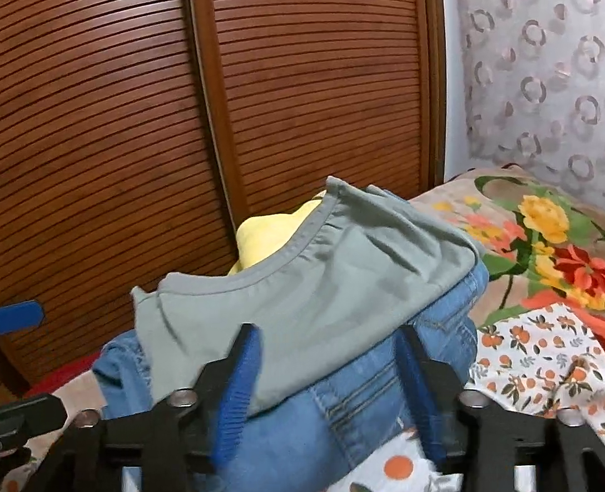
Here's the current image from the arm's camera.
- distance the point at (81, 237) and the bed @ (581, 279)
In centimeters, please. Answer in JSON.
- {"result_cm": 116}
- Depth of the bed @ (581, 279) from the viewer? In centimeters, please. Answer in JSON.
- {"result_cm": 67}
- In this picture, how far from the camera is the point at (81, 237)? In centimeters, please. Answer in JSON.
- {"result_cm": 64}
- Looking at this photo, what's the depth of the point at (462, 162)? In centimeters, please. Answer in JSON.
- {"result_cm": 202}
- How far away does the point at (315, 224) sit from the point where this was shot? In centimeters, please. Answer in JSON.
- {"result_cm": 29}
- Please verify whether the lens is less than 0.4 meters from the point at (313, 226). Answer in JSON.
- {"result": true}
